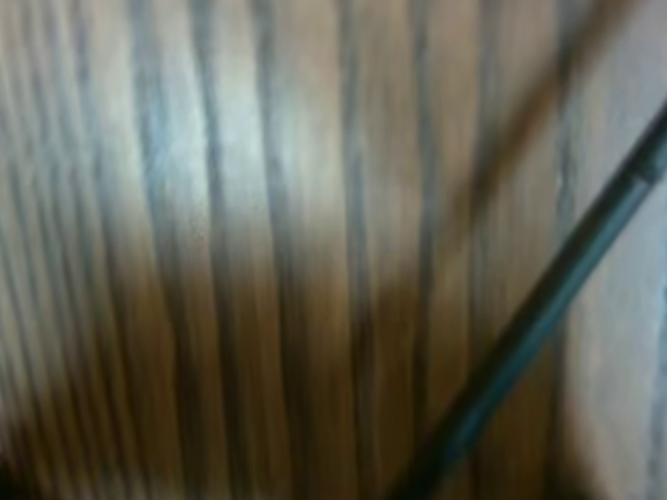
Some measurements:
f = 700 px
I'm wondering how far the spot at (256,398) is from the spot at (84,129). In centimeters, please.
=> About 4.4 cm apart.
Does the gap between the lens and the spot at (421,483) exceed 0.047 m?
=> Yes.
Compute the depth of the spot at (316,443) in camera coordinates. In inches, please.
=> I'd estimate 3.9 in.
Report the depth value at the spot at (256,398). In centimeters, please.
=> It's about 9.8 cm away.
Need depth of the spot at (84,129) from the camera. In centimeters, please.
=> Roughly 9.0 cm from the viewpoint.
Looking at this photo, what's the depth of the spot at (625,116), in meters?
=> Roughly 0.083 m from the viewpoint.
